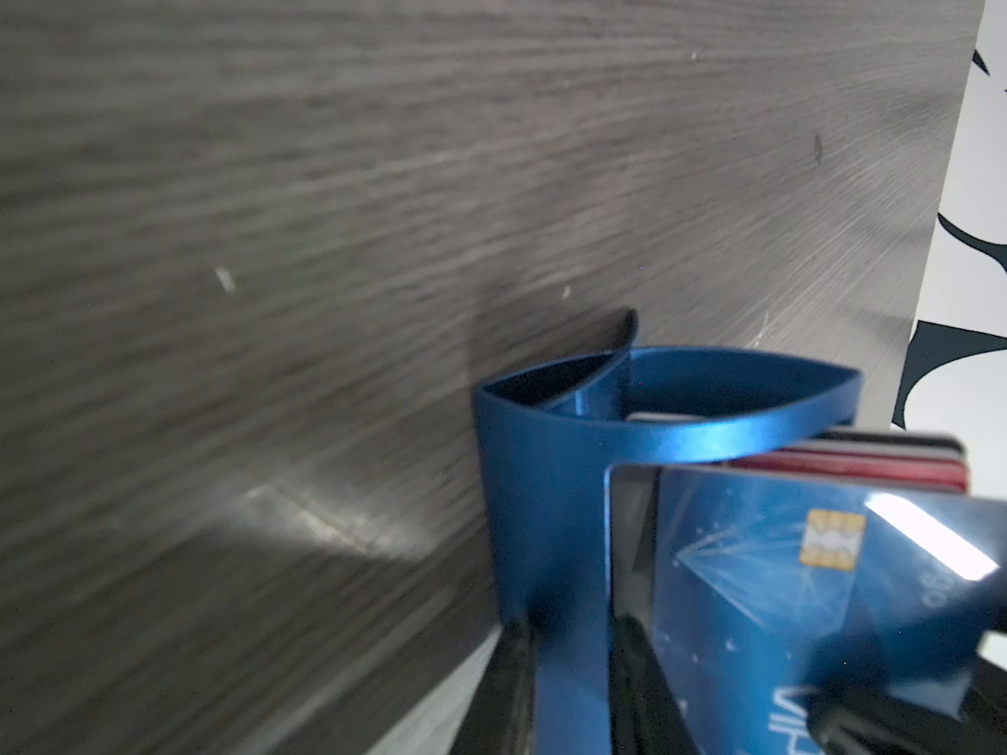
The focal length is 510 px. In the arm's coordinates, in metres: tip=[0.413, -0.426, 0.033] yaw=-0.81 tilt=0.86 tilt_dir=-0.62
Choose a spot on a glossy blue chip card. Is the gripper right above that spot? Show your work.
Glossy blue chip card: pixel (752, 617)
Spot straight below the gripper: (555, 655)
Gap right in the picture ≈ 0.015 m
Gap up in the picture ≈ 0.016 m
Picture right, in the arm's axes = (cos(yaw), sin(yaw)) = (cos(-0.81), sin(-0.81)) = (0.689, -0.724)
Picture up, in the arm's axes = (-sin(yaw), cos(yaw)) = (0.724, 0.689)
Move = gap right × picture right + gap up × picture up = 0.015 × (0.689, -0.724) + 0.016 × (0.724, 0.689) = (0.022, 0.000) m
Goal = tip + move = (0.413, -0.426) + (0.022, 0.000) = (0.435, -0.426) m
Distance to move = √(0.022² + 0.000²) = 0.022 m
Lined up (within 0.02 m)? 0.022 ≥ 0.02, so no
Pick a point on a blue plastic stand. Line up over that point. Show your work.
Blue plastic stand: pixel (531, 490)
Spot straight below the gripper: (555, 655)
Gap right in the picture ≈ -0.007 m
Gap up in the picture ≈ 0.037 m
Picture right, in the arm's axes = (cos(yaw), sin(yaw)) = (cos(-0.81), sin(-0.81)) = (0.689, -0.724)
Picture up, in the arm's axes = (-sin(yaw), cos(yaw)) = (0.724, 0.689)
Move = gap right × picture right + gap up × picture up = -0.007 × (0.689, -0.724) + 0.037 × (0.724, 0.689) = (0.022, 0.031) m
Goal = tip + move = (0.413, -0.426) + (0.022, 0.031) = (0.435, -0.395) m
Distance to move = √(0.022² + 0.031²) = 0.038 m
Lined up before the move (within 0.02 m)? 0.038 ≥ 0.02, so no
